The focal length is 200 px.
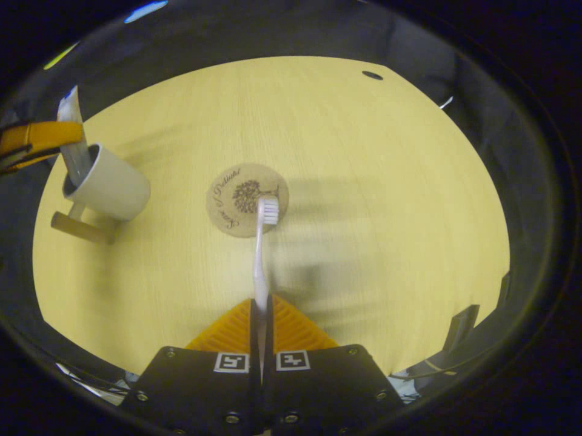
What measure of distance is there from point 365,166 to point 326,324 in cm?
22.0

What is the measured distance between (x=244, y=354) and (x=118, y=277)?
24.3 cm

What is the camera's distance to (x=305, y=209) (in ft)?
0.74

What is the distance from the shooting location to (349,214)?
0.22m

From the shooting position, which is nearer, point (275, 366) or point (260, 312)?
point (275, 366)

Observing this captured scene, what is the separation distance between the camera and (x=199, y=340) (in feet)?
0.26

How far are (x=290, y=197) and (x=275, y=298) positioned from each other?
0.436 feet

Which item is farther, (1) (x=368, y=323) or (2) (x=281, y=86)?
(2) (x=281, y=86)

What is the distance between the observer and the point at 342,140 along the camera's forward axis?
0.27 metres

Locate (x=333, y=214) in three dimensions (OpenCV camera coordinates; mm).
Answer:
(48, -6, 223)

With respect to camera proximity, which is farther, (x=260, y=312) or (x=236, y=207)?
(x=236, y=207)

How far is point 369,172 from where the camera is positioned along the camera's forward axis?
0.24 metres

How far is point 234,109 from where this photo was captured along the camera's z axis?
1.010 ft

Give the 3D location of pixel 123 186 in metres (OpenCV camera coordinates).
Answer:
(-0.194, -0.051, 0.174)

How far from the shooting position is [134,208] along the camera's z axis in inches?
8.14

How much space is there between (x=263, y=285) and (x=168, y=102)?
498mm

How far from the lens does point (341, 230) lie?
21.6 cm

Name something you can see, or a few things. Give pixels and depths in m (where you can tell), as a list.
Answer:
- light wooden table [357, 181]: 0.240 m
- round cork coaster [247, 199]: 0.226 m
- tube [68, 108]
- white toothbrush [259, 254]
- white cup [111, 189]: 0.155 m
